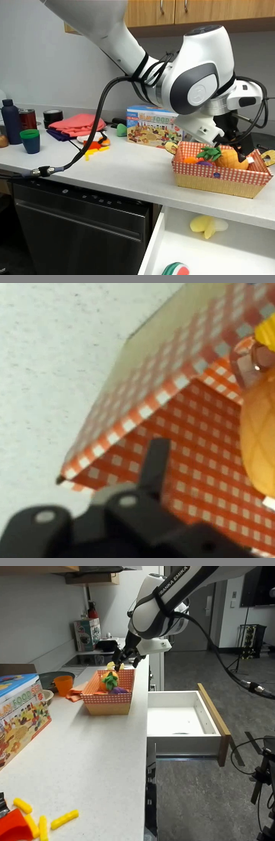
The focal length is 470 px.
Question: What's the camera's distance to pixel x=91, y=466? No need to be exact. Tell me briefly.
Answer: Estimated at 248 mm.

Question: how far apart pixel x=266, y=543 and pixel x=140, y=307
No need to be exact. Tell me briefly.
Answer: They're about 166 mm apart.

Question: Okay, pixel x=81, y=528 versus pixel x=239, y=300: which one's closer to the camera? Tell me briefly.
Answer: Pixel x=81, y=528, by the look of it.

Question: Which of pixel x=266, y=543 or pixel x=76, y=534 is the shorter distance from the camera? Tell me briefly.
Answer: Closer: pixel x=76, y=534

